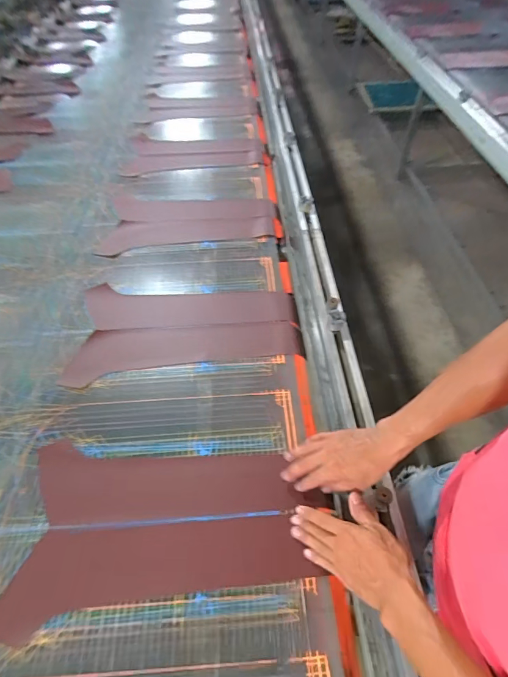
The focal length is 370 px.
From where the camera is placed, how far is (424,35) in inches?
65.81

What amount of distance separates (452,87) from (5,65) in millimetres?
1681

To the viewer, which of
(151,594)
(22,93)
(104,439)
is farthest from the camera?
(22,93)

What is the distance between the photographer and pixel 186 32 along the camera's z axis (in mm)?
1668

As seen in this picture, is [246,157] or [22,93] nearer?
[246,157]

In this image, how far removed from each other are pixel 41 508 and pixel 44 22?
207.3 cm

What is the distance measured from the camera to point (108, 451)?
2.089 feet

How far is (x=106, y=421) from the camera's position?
0.670 meters

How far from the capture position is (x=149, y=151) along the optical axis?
118.5 centimetres

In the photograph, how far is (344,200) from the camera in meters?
2.145

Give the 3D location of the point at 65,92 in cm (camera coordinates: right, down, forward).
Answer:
(-68.5, -89.6, 135.4)

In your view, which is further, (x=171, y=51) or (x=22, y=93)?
(x=171, y=51)

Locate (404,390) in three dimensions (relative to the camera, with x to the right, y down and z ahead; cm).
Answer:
(58.8, 20.2, 145.5)

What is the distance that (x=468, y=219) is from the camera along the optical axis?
2.056m

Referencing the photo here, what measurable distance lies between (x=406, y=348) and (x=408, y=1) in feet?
5.618

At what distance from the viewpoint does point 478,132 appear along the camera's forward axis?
1.187m

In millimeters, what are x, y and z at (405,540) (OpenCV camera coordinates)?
(213, 284, 522)

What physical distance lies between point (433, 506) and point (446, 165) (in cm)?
216.7

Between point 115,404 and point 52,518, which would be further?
point 115,404

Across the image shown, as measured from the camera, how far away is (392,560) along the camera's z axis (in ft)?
1.453

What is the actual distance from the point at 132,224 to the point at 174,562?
2.556 ft

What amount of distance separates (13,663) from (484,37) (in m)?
2.433

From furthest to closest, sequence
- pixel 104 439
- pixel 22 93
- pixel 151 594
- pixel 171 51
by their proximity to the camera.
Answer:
pixel 171 51 → pixel 22 93 → pixel 104 439 → pixel 151 594
